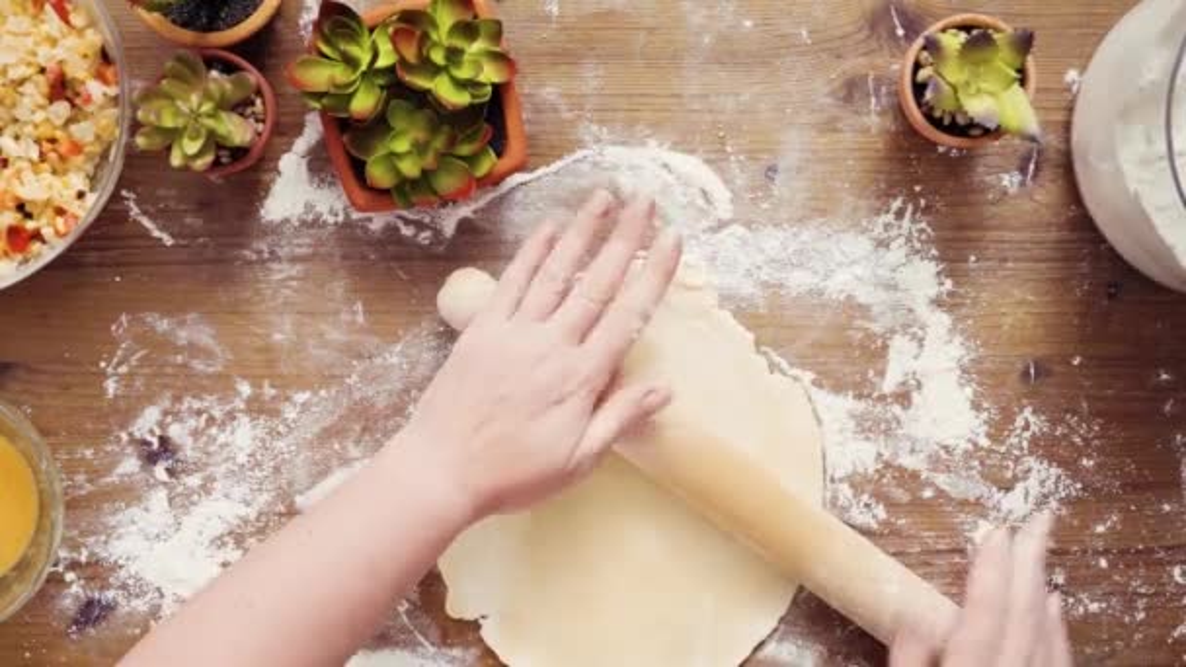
the wooden rolling pin at (765, 511) depth: 1127 millimetres
the wooden rolling pin at (765, 511)–the green succulent plant at (422, 155) distance: 290 millimetres
the terracotta pot at (913, 67) depth from viewpoint: 1162 millimetres
